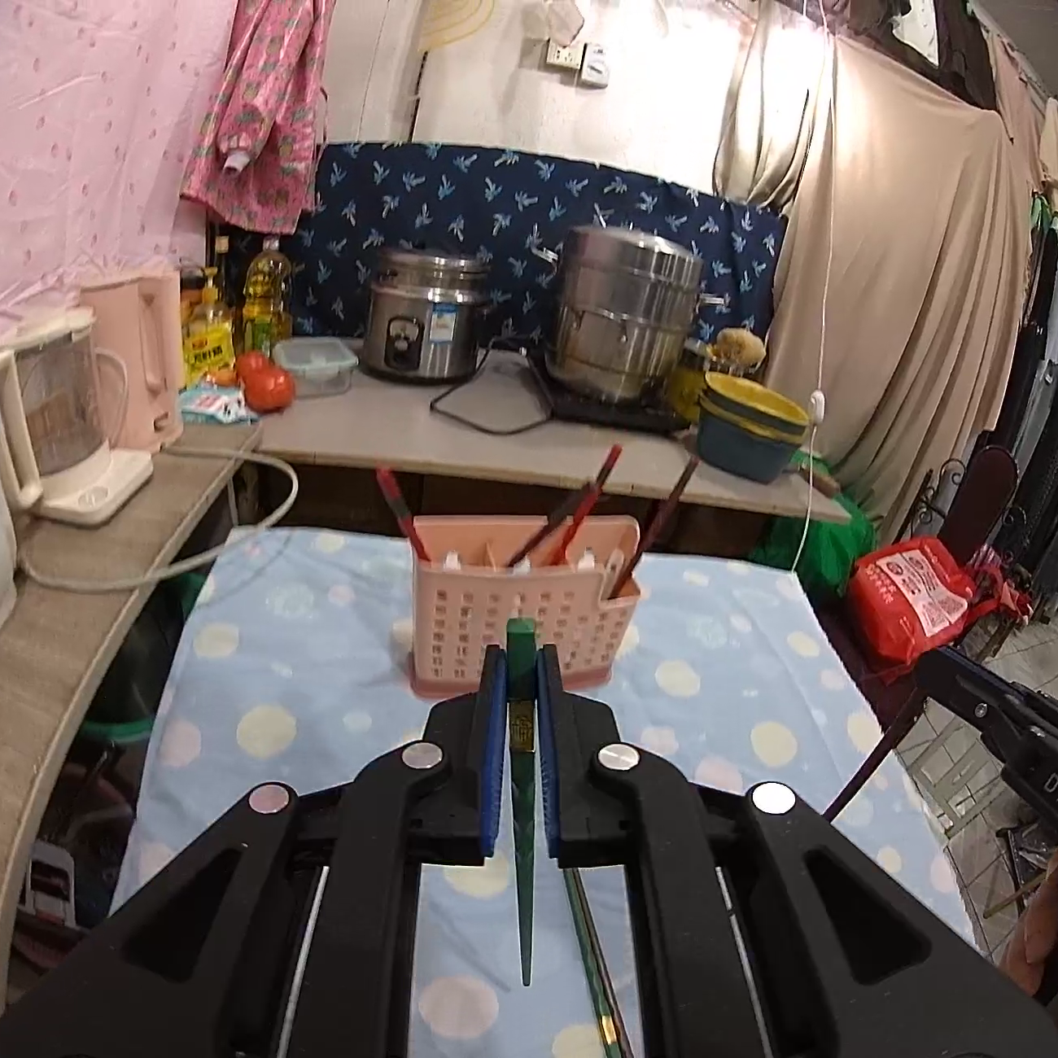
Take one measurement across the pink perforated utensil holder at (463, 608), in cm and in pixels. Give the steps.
True size ≈ 17.8 cm
Edges: (413, 605), (636, 605)
Apparent size = 636 - 413 = 223 px
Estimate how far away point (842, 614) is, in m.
1.006
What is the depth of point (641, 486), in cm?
76.2
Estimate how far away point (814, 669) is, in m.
0.500
